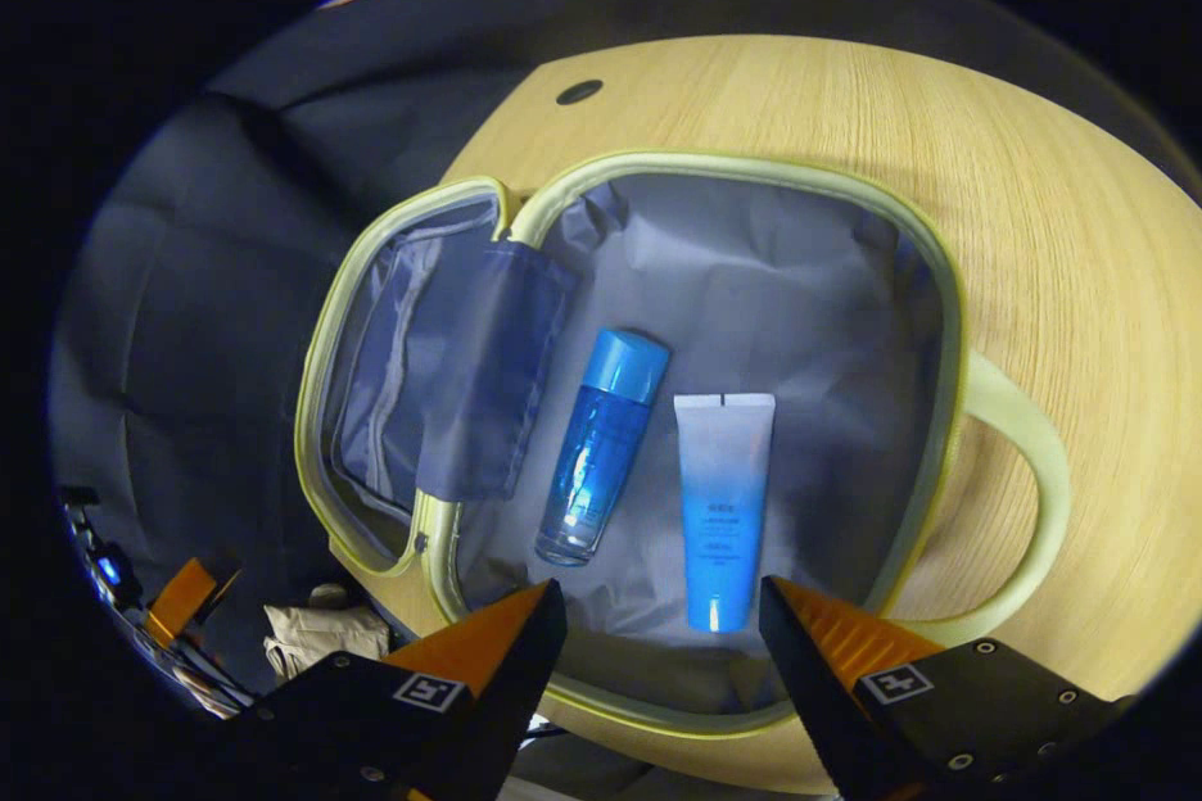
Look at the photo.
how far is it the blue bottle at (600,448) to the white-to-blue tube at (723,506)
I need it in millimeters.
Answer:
72
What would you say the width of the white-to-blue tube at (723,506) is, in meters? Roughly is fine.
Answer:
0.04
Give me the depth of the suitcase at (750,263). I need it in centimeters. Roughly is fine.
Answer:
21
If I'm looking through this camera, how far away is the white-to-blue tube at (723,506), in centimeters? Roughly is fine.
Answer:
19
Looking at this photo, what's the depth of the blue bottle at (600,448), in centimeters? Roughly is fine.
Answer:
21
